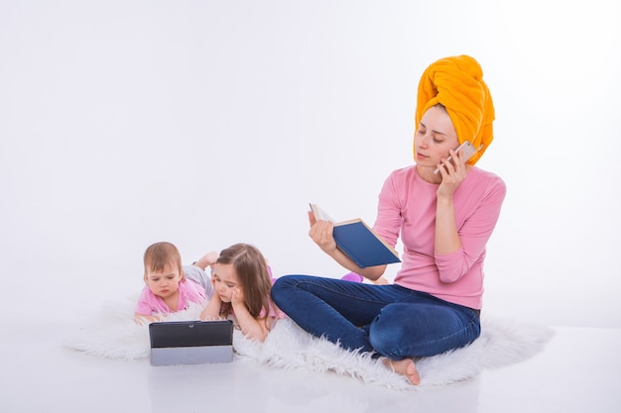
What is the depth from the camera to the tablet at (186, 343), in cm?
228.5
